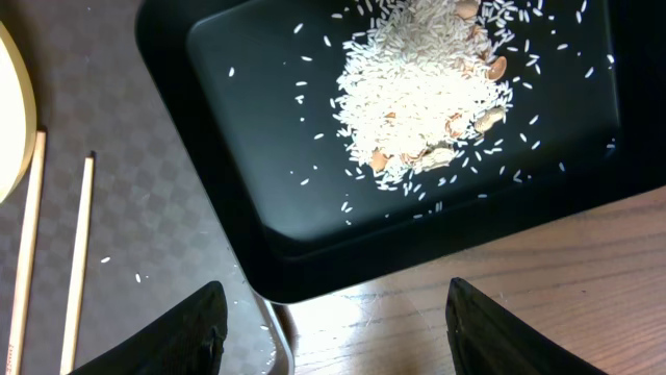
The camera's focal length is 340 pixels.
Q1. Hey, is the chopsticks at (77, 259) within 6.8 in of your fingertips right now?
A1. no

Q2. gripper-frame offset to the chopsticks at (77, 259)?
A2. left by 7.2 in; down by 3.0 in; forward by 4.8 in

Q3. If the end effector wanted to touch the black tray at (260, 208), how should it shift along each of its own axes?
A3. left by 1.9 in; down by 1.6 in; forward by 5.2 in

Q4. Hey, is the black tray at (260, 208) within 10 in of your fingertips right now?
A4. yes

